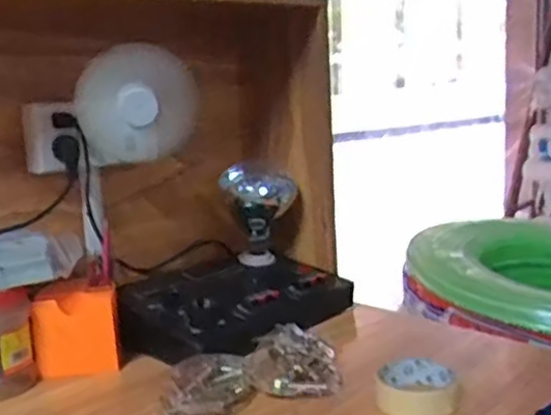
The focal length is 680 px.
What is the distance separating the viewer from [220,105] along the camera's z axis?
1.150 m

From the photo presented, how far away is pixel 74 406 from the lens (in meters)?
0.757

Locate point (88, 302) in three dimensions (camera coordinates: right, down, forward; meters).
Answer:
(-0.226, 0.114, 0.813)

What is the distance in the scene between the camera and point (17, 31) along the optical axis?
816mm

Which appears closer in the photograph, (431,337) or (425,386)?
(425,386)

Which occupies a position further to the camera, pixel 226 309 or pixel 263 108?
pixel 263 108

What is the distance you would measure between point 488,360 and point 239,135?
539mm

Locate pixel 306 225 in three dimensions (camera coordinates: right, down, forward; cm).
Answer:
(4.9, 2.9, 109.0)

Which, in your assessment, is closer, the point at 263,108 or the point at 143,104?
the point at 143,104

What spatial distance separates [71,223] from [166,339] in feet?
0.687

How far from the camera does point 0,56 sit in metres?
0.815

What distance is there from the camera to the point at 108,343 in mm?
813

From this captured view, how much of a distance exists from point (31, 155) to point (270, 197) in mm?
365

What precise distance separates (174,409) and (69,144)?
1.174ft

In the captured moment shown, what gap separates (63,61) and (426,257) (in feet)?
2.212

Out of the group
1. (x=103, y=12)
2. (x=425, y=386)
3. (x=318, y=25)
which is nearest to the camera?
(x=425, y=386)

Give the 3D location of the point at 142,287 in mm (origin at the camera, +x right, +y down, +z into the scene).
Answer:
(-190, 114, 960)

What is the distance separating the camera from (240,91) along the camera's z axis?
1.120 m

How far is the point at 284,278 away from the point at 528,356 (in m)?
0.382

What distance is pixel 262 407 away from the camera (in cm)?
70.5

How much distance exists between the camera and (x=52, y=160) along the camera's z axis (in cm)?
83.4

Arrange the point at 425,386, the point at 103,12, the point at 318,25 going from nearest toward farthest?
the point at 425,386 < the point at 103,12 < the point at 318,25

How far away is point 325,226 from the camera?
106.3 cm
